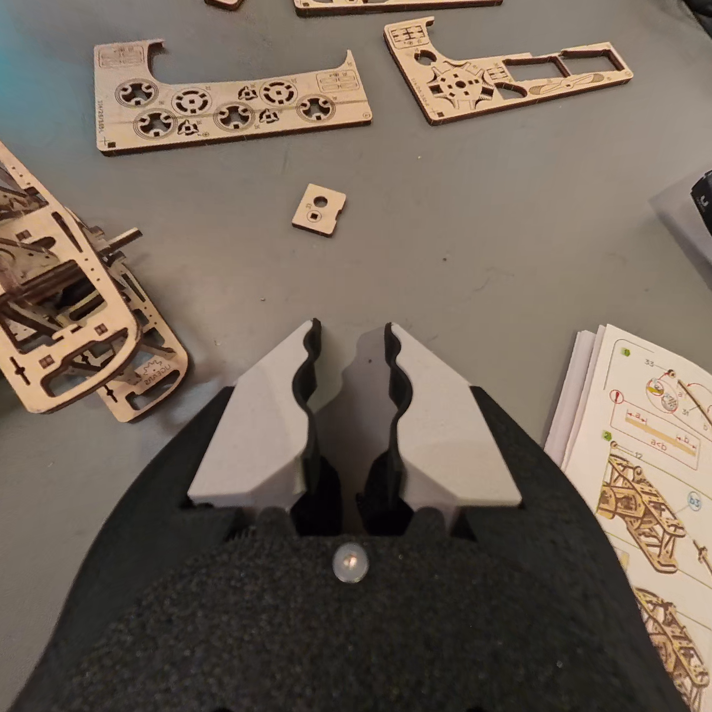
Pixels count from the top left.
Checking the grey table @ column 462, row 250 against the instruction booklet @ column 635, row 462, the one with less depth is the instruction booklet.
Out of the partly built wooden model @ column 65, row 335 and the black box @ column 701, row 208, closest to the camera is the partly built wooden model.
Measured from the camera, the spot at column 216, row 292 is 15.8 centimeters away.
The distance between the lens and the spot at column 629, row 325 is 16.8 centimeters.
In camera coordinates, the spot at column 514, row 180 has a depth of 19.2 centimeters.
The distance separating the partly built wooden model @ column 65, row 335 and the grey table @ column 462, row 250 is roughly 18.6 centimeters.
